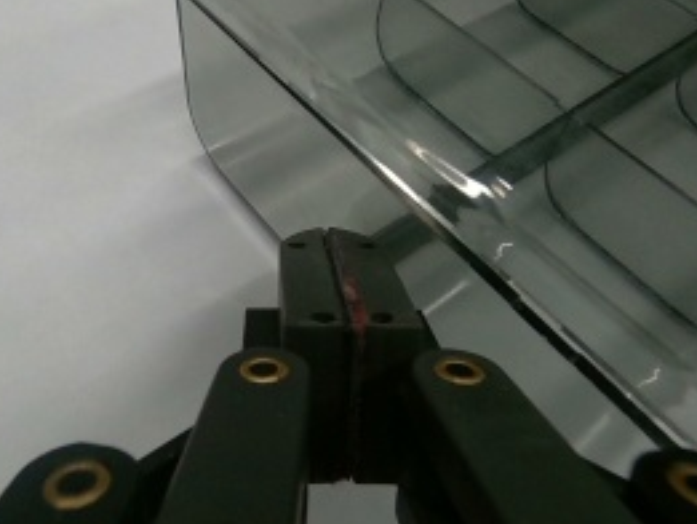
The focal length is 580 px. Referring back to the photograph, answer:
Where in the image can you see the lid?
[562, 126]

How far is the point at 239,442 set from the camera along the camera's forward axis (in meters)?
0.06

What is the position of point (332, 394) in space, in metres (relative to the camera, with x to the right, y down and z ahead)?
(-0.003, 0.019, 0.083)

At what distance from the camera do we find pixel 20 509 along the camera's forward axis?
0.05 meters

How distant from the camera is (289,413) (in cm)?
6.6

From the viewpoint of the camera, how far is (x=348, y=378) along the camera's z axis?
3.26 inches

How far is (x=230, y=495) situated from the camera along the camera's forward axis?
5.4 centimetres

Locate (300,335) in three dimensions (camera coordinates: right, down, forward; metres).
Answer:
(-0.007, 0.010, 0.080)

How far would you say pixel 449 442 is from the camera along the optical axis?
64 millimetres

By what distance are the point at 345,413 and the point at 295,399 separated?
0.71 inches

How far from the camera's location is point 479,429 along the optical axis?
0.214 feet

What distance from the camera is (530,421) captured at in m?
0.07
